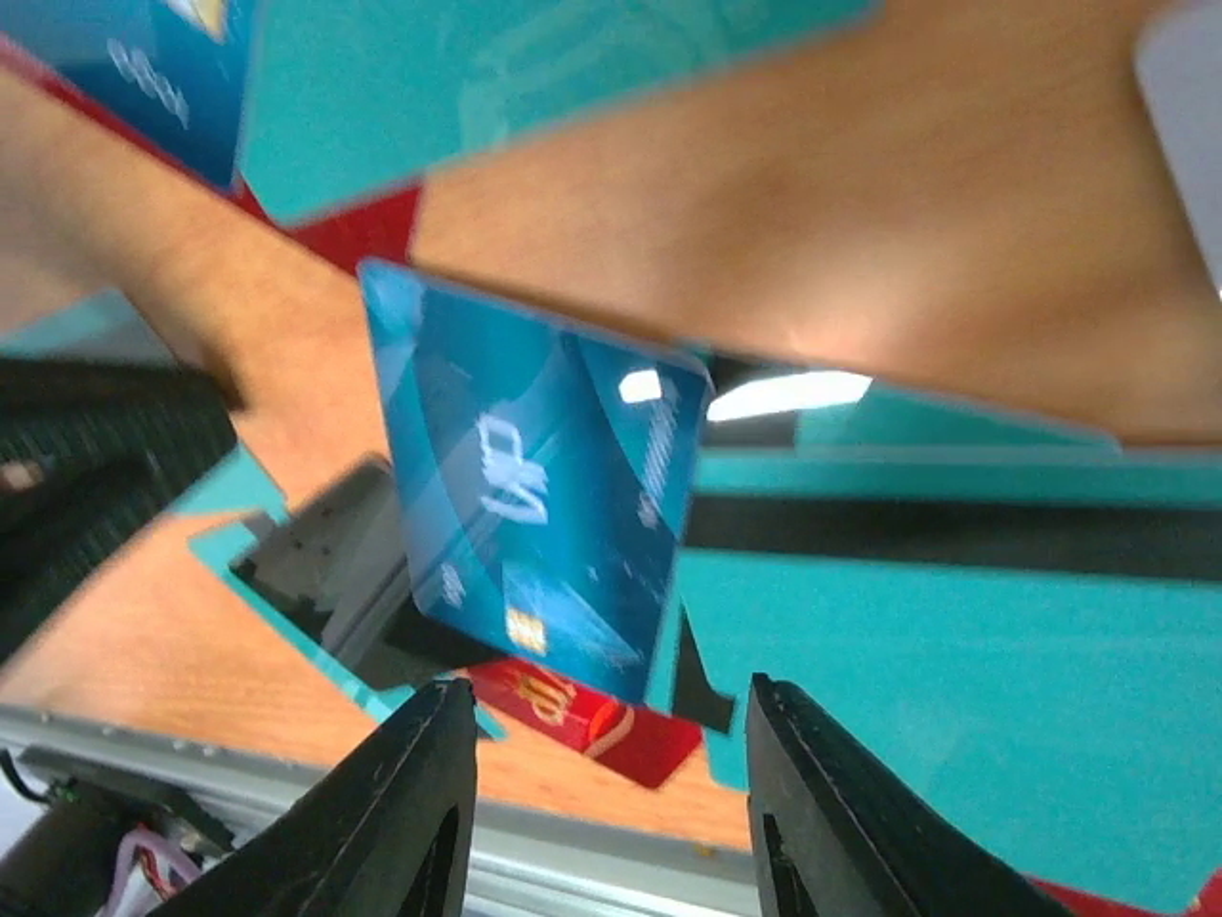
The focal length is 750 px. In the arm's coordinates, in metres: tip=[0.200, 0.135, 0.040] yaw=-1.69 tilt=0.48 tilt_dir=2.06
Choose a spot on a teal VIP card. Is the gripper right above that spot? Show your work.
Teal VIP card: at (375, 90)
Where the gripper would land: (690, 548)
Offset right in the picture: about -0.044 m
Offset up in the picture: about 0.063 m
Picture right, in the arm's axes = (cos(yaw), sin(yaw)) = (cos(-1.69), sin(-1.69)) = (-0.119, -0.993)
Picture up, in the arm's axes = (-sin(yaw), cos(yaw)) = (0.993, -0.119)
Move = offset right * picture right + offset up * picture up = -0.044 * (-0.119, -0.993) + 0.063 * (0.993, -0.119) = (0.068, 0.036) m
Target = tip + move = (0.200, 0.135) + (0.068, 0.036) = (0.268, 0.171) m
Distance to move = sqrt(0.068^2 + 0.036^2) = 0.077 m
Lined up (within 0.02 m)? 0.077 >= 0.02, so no
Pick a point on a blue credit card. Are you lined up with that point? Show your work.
Blue credit card: at (545, 434)
Where the gripper would land: (690, 548)
Offset right in the picture: about -0.025 m
Offset up in the picture: about 0.015 m
Picture right, in the arm's axes = (cos(yaw), sin(yaw)) = (cos(-1.69), sin(-1.69)) = (-0.119, -0.993)
Picture up, in the arm's axes = (-sin(yaw), cos(yaw)) = (0.993, -0.119)
Move = offset right * picture right + offset up * picture up = -0.025 * (-0.119, -0.993) + 0.015 * (0.993, -0.119) = (0.018, 0.023) m
Target = tip + move = (0.200, 0.135) + (0.018, 0.023) = (0.218, 0.158) m
Distance to move = sqrt(0.018^2 + 0.023^2) = 0.029 m
Lined up (within 0.02 m)? 0.029 >= 0.02, so no
